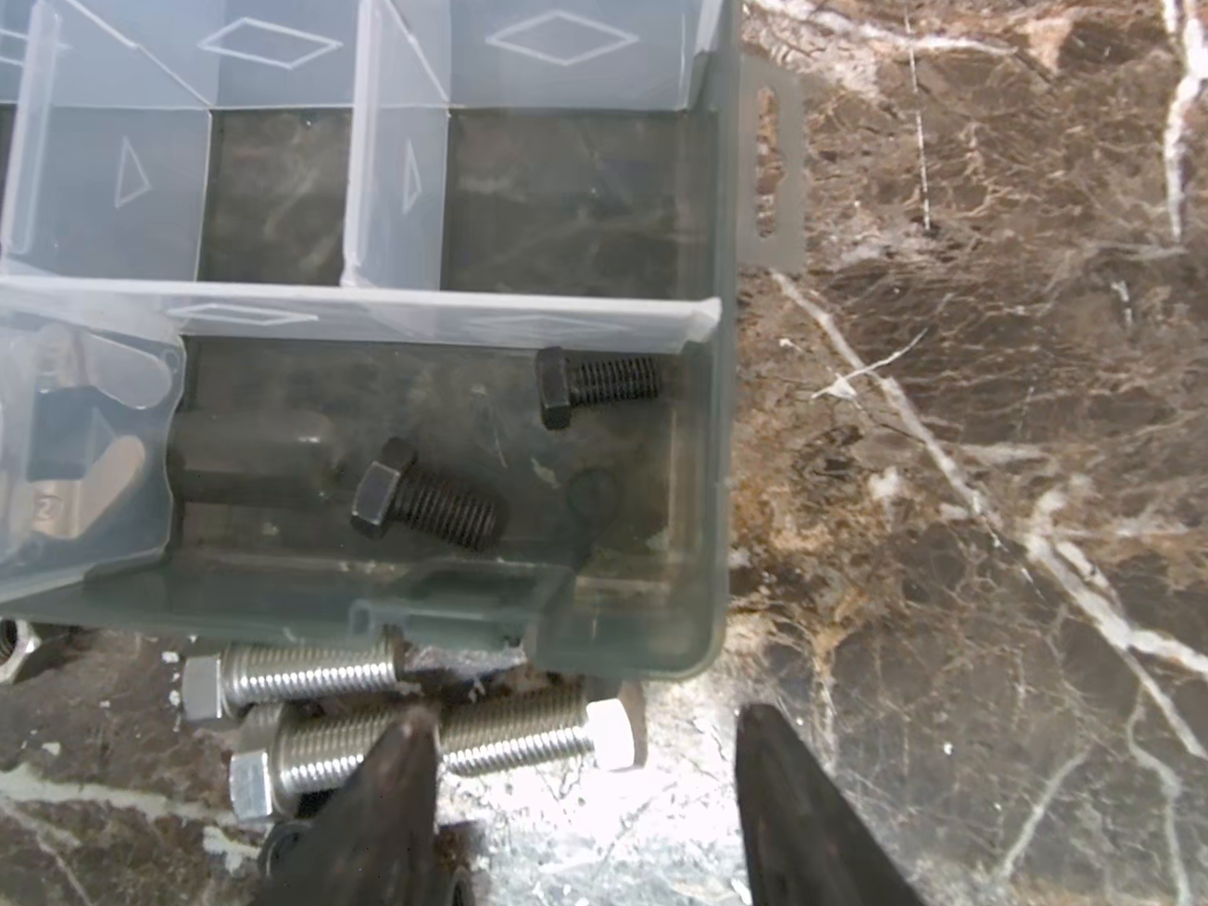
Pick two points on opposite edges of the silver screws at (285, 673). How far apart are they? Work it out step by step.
Real size ≈ 4.6 cm
Opposite edges: (199, 689), (395, 653)
Apparent size = √((395 − 199)² + (689 − 653)²) = 199 px
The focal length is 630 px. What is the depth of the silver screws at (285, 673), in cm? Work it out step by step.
Distance from the camera = focal length × real size ÷ apparent size = 630 × 4.6 ÷ 199 = 14.6 cm
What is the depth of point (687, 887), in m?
0.16
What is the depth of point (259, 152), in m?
0.19
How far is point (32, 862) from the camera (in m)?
0.17
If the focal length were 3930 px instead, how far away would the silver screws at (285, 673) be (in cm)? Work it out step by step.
Distance from the camera = focal length × real size ÷ apparent size = 3930 × 4.6 ÷ 199 = 90.8 cm
